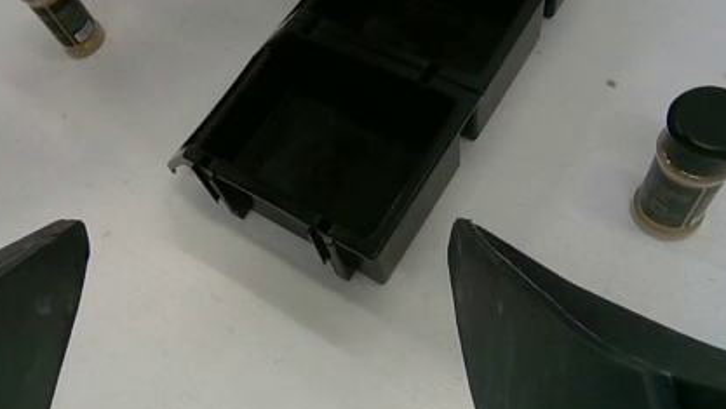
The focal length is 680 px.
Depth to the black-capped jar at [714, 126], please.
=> Approx. 33.3 cm
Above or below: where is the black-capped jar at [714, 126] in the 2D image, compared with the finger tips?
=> Above
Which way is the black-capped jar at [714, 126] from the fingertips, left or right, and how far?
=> 21.2 cm right
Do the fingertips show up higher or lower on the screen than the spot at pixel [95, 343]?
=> Higher
